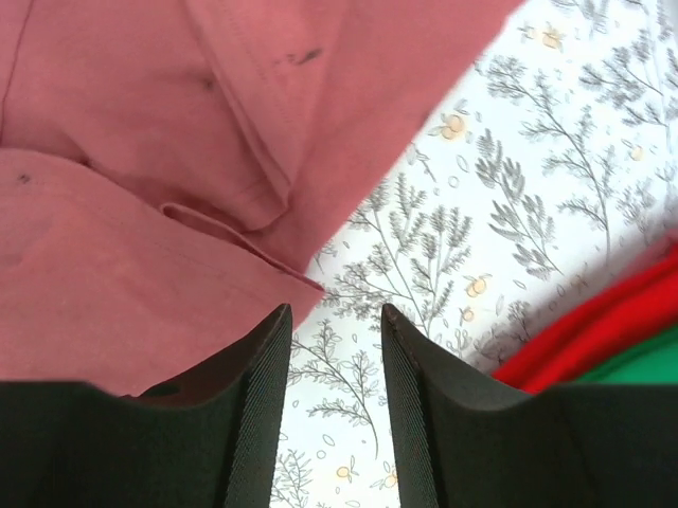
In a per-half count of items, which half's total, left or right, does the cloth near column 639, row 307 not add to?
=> left
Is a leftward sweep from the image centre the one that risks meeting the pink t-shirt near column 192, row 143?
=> yes
